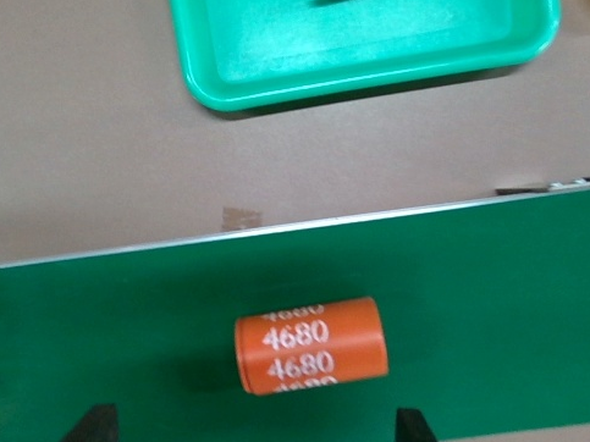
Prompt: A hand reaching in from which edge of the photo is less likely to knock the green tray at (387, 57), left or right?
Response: left

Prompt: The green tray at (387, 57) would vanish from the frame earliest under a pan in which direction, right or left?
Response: left

